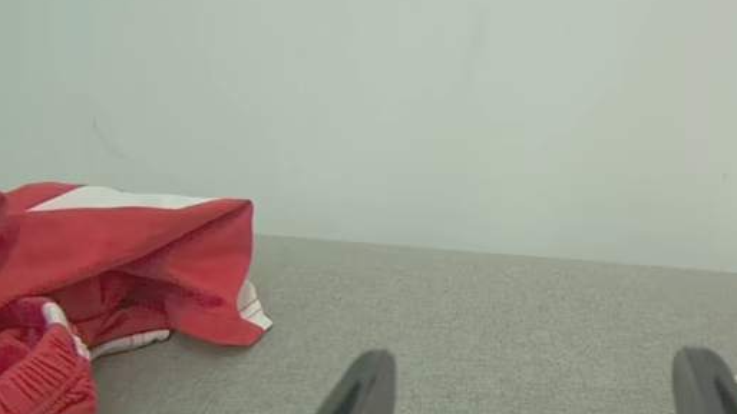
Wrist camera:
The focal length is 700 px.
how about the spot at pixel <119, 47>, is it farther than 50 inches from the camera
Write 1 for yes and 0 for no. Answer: 0
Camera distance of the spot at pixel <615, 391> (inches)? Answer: Approximately 11.6 inches.
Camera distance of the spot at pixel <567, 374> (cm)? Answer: Approximately 31.0 centimeters.
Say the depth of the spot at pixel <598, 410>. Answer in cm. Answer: Approximately 28.2 centimeters.
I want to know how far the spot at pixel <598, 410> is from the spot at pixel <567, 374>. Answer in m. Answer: Approximately 0.031 meters.
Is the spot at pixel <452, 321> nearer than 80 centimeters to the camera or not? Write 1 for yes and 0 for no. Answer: 1
